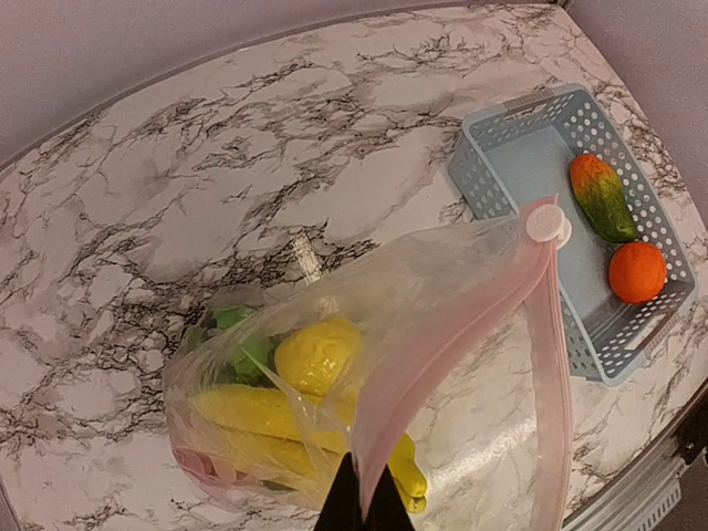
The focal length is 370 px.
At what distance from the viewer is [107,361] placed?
0.32 m

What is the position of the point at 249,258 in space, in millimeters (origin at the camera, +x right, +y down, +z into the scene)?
(-111, -14, 359)

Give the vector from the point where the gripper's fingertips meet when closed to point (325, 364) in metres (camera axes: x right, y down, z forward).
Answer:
(-0.025, 0.011, 0.161)

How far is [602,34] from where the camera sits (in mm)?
507

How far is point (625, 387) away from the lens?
0.37 metres

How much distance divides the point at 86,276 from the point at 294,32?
0.41 m

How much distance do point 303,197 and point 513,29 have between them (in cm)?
45.8

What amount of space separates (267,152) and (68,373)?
1.091ft

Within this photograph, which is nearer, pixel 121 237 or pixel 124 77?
pixel 121 237

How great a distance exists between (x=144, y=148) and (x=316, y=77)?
0.23 meters

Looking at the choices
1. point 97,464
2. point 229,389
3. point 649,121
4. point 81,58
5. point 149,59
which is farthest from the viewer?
point 649,121

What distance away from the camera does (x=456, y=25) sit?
47.0cm

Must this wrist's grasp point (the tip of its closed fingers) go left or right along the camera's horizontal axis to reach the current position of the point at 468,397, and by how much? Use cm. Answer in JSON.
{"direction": "right", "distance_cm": 10.6}

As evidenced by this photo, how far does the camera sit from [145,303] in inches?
13.27

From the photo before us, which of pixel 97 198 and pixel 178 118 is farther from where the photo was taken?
pixel 178 118

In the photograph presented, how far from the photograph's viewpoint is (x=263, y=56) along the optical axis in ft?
1.38

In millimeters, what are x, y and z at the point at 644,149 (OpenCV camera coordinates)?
(462, -200, 466)

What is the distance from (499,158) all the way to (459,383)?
263 millimetres

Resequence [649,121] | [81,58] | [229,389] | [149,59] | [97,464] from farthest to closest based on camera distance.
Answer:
[649,121] > [149,59] > [81,58] > [97,464] > [229,389]

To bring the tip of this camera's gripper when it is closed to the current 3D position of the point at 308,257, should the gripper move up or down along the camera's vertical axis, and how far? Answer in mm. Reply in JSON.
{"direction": "up", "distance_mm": 68}

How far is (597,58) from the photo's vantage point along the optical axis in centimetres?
50.6

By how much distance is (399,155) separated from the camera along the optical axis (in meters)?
0.40

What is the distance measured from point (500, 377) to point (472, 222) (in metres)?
0.17

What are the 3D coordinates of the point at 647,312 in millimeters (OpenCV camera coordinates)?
(343, 48, 355)

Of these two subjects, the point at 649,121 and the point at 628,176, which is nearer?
the point at 628,176

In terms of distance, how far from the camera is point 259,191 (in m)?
0.38

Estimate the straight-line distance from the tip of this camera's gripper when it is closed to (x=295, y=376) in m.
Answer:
0.17
